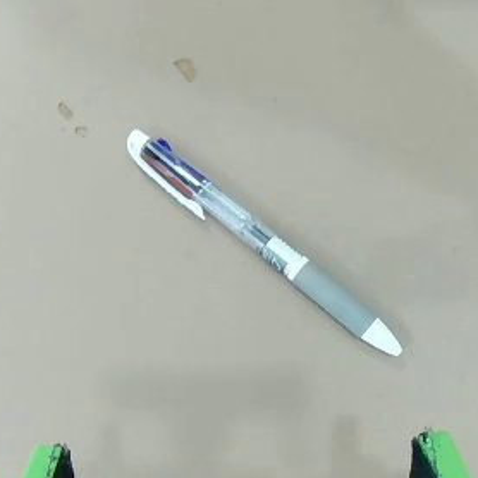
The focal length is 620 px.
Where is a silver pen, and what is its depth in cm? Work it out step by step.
Location: (267, 245)
Endpoints: (130, 137), (396, 357)
Size in pixels = √((396 - 130)² + (357 - 137)²) = 345 px
Real size ≈ 14.1 cm
Distance from the camera = focal length · real size / size in pixels = 620 · 14.1 / 345 = 25.3 cm
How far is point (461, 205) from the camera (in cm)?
24.1
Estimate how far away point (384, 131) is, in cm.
24.9
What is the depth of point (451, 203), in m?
0.24
